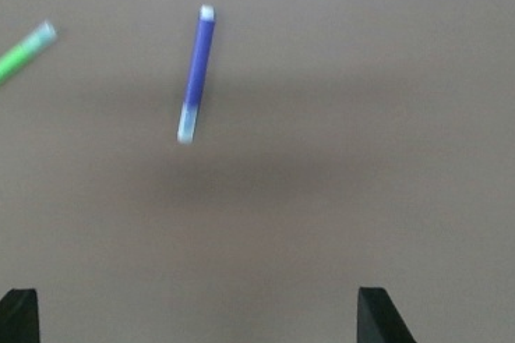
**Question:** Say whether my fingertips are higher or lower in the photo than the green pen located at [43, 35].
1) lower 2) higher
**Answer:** 1)

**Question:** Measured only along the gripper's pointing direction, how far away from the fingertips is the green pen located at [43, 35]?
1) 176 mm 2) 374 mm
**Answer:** 2)

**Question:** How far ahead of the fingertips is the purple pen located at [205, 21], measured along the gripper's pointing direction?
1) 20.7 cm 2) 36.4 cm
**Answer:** 2)

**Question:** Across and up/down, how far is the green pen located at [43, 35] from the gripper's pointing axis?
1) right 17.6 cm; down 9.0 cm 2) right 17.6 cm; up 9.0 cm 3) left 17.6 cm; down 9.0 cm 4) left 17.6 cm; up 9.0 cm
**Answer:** 4)

